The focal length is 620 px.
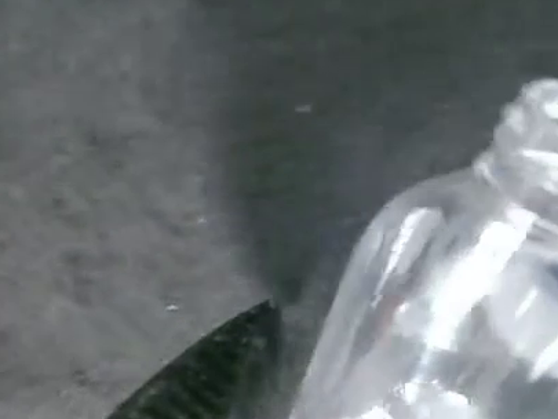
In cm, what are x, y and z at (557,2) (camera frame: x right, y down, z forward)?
(3.8, -2.8, 8.5)

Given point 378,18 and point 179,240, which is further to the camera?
point 179,240

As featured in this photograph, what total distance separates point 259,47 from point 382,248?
40 millimetres

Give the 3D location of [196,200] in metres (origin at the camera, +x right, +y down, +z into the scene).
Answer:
(-0.014, -0.002, 0.111)

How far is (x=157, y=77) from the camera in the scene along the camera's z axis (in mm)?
98

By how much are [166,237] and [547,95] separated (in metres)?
0.070

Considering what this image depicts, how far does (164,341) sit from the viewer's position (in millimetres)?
136

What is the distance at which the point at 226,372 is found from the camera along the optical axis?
4.13 inches

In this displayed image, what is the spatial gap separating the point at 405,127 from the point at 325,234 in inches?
1.01

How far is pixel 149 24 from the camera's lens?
0.305 ft

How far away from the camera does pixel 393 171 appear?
0.104 m

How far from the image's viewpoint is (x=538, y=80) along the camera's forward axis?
0.301 feet

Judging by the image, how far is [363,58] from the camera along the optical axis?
0.093 meters

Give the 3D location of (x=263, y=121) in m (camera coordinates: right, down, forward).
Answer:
(-0.002, -0.014, 0.100)

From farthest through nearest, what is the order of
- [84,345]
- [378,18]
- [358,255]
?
[84,345], [358,255], [378,18]

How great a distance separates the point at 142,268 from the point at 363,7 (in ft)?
0.212

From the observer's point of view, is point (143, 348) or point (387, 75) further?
point (143, 348)

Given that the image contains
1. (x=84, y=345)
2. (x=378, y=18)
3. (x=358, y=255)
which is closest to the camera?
(x=378, y=18)

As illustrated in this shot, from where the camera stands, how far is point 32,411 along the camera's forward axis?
0.156 meters

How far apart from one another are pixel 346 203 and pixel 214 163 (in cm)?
2.4

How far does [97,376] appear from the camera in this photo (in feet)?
0.476

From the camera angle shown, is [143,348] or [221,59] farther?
[143,348]

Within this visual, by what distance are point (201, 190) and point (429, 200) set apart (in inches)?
1.53
